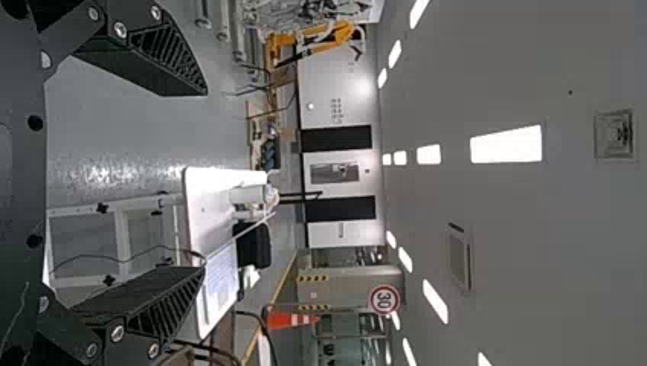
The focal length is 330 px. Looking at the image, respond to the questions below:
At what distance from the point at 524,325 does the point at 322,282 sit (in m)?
5.154

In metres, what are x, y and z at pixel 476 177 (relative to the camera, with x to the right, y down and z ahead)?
(1.612, -0.038, 3.482)

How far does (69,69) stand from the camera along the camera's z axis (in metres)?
1.563

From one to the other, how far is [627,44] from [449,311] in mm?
3898

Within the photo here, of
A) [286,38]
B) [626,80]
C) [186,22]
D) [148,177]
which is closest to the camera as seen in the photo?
[626,80]

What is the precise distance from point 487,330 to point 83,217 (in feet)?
12.187

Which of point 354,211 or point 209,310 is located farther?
point 354,211

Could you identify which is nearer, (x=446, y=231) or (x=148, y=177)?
(x=148, y=177)

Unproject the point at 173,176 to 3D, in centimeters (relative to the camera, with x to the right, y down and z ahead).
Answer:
(-112.9, -3.8, 246.2)

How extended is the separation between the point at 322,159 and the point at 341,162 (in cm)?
42.4

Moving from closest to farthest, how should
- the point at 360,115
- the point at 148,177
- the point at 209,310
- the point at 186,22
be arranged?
the point at 209,310 < the point at 148,177 < the point at 186,22 < the point at 360,115

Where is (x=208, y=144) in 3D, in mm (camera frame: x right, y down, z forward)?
(-1107, -355, 3151)

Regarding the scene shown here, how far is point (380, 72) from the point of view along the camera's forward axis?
741.5 cm

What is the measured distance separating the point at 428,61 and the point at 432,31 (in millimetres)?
424

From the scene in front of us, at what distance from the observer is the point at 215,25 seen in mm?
3454

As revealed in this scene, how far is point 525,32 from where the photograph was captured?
8.185 feet

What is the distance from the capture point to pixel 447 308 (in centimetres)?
466.0

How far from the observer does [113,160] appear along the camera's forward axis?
5.981 ft

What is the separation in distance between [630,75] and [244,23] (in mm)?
3942

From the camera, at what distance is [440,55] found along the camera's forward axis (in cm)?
428.8

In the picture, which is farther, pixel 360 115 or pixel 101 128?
pixel 360 115

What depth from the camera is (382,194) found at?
768.4cm

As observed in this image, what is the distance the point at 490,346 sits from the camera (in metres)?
3.404
